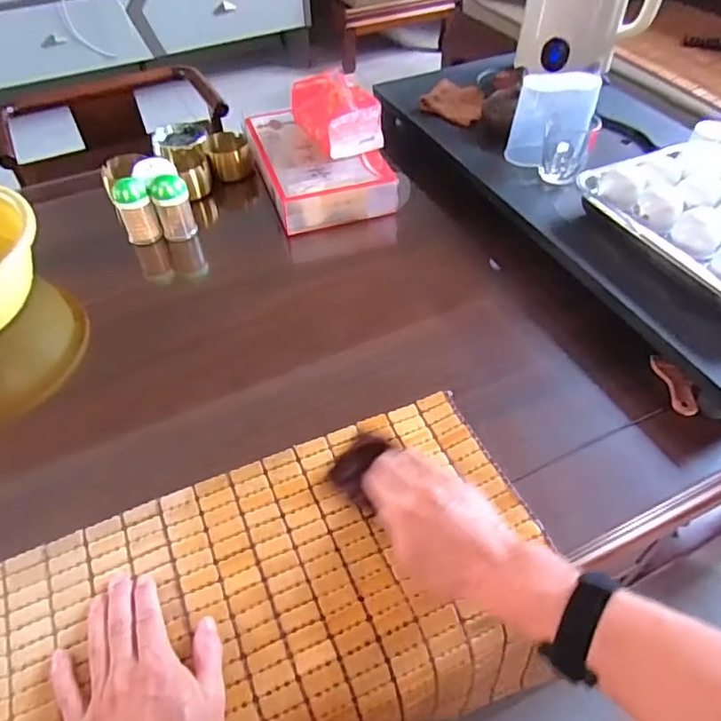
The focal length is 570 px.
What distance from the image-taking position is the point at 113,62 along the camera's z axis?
7.223 feet

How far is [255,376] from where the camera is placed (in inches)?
26.86

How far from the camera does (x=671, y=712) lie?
0.313 meters

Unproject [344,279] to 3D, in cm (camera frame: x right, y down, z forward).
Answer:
(-2.4, -12.8, 89.0)

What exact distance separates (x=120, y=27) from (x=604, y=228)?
2123 mm

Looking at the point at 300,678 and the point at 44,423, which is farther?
the point at 44,423

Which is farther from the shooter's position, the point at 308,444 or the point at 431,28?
the point at 431,28

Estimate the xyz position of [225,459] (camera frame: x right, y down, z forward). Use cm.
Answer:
(-13.5, 9.9, 56.9)

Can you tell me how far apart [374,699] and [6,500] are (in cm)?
40.9

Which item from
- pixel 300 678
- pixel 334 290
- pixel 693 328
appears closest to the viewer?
pixel 300 678

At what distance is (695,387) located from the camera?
23.18 inches

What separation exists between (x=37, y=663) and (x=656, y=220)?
75.5cm

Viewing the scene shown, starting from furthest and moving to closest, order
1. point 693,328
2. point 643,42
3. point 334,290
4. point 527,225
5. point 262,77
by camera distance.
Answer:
point 262,77 > point 643,42 > point 334,290 > point 527,225 > point 693,328

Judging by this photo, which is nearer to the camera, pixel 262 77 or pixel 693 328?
pixel 693 328

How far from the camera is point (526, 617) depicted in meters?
0.378

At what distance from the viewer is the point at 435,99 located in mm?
932

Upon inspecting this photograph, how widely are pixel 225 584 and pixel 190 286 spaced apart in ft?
1.742

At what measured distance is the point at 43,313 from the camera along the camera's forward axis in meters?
0.802

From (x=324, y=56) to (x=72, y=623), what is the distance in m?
2.527

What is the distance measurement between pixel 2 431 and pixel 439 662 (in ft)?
1.649

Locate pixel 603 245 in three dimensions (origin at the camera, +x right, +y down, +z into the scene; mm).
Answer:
(302, -143, 705)

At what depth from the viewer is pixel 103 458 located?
596 millimetres

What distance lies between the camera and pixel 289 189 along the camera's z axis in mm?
802
